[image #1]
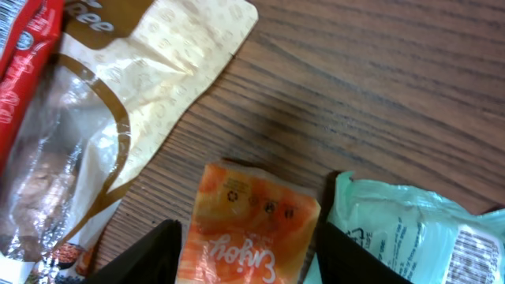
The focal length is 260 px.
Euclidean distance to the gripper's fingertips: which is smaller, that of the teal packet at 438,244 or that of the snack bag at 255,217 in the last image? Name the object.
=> the snack bag
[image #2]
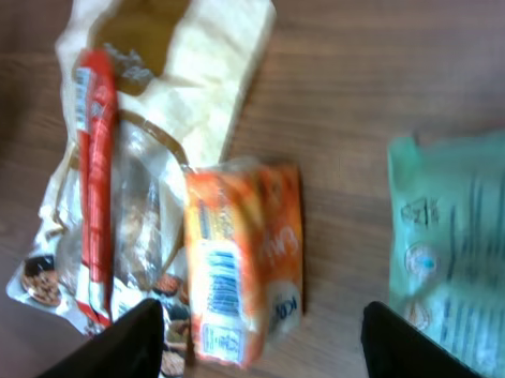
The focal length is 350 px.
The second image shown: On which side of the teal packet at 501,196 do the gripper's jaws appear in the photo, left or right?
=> left
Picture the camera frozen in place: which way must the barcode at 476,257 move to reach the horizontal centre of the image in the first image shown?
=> left
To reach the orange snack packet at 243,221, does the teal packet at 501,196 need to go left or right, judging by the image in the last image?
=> left
